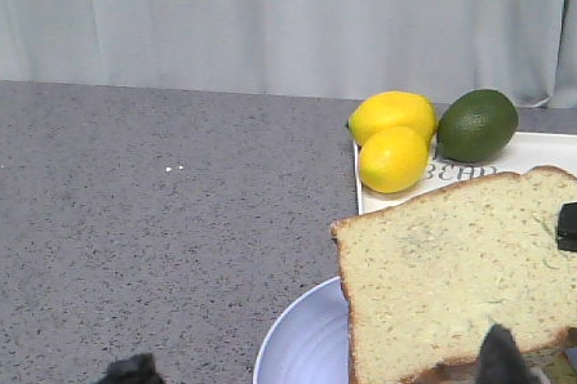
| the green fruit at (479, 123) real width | 8 centimeters. |
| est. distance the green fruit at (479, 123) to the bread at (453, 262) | 32 centimeters. |
